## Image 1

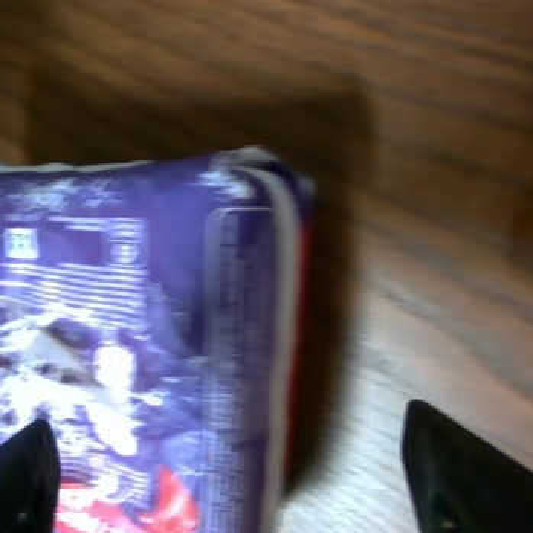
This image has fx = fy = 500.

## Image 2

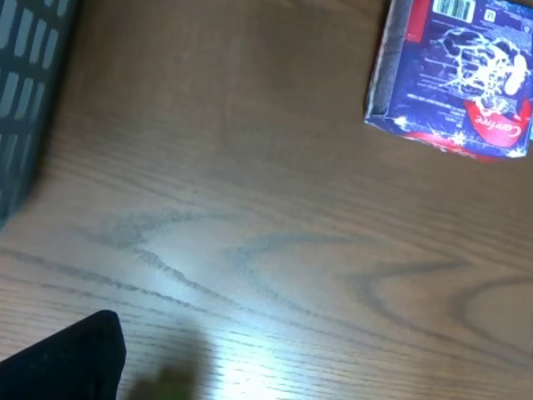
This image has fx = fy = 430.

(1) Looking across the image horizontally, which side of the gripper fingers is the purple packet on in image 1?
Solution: left
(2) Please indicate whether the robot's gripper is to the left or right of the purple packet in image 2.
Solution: left
